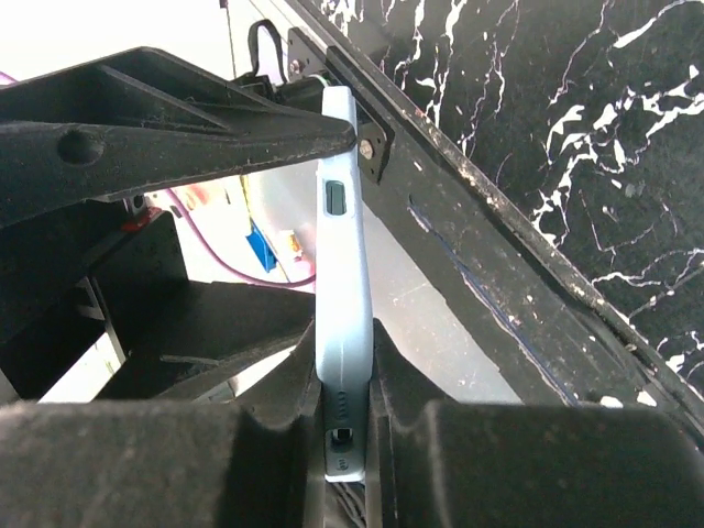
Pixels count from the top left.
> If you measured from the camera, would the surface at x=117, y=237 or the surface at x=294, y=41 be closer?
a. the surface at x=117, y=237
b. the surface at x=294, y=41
a
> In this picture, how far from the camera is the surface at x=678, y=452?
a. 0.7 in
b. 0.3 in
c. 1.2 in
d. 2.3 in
c
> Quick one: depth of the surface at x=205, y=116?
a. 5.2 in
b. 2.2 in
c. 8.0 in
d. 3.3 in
a
